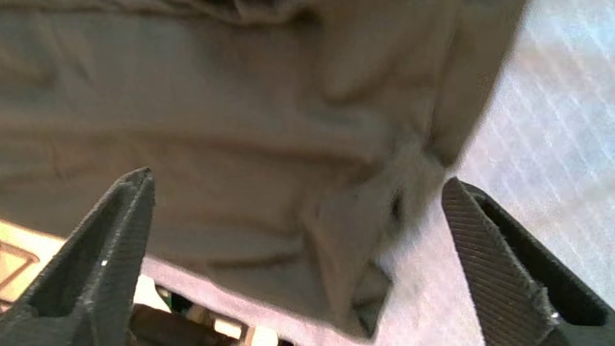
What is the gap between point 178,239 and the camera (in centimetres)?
24.0

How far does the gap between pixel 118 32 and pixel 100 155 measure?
0.070 meters

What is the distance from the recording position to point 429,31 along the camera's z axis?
0.166m

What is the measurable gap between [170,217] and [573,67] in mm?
202

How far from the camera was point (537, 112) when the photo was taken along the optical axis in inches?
7.13

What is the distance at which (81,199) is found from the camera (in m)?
0.250

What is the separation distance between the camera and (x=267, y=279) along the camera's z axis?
0.235 metres

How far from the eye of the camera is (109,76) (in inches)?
7.95

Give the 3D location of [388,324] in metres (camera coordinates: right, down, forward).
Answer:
(0.047, 0.090, 0.258)

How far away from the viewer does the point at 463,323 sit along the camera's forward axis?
23.8 centimetres

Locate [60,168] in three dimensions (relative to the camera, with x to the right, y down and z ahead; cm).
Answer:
(-14.7, -0.3, 24.3)

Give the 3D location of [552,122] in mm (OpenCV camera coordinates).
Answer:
(96, -20, 181)

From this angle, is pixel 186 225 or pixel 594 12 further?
pixel 186 225

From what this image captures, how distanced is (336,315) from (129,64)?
0.163 m

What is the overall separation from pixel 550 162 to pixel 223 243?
0.159 m

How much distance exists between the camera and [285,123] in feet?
0.628

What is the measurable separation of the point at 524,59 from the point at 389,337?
0.173m

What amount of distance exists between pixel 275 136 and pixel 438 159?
7.3 cm

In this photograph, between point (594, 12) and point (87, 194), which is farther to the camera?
point (87, 194)

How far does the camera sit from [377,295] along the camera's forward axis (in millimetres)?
230
